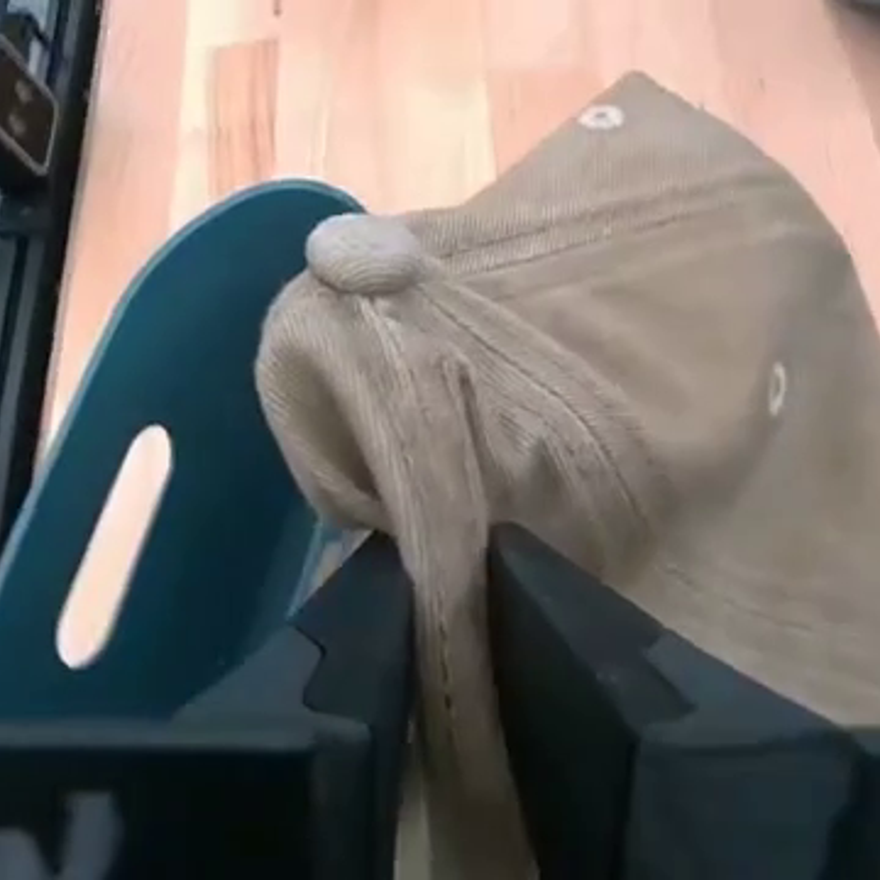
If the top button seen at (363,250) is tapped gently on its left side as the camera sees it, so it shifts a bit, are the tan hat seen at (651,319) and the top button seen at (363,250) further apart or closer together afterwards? closer together
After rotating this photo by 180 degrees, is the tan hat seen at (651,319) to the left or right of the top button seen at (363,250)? left
